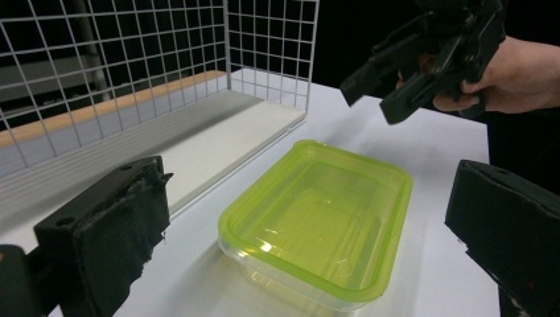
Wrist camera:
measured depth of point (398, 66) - 27.3 cm.
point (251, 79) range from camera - 57.8 cm.
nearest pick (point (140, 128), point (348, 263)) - Point (348, 263).
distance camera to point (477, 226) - 7.8 cm.
